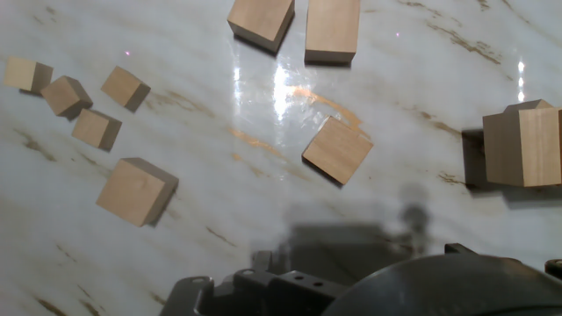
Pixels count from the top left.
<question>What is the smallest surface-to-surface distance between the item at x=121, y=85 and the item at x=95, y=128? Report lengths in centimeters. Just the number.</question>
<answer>1.5</answer>
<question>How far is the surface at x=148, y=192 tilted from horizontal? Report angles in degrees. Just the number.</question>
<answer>1</answer>
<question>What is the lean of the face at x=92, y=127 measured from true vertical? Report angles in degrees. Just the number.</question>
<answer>87</answer>
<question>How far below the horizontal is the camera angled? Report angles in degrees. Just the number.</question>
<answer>89</answer>
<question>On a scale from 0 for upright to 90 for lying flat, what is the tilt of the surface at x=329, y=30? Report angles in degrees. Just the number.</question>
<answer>88</answer>
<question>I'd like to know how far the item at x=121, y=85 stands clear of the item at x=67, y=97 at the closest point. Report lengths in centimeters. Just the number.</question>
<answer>2.2</answer>
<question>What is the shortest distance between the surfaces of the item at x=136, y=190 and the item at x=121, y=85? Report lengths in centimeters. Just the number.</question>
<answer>4.9</answer>
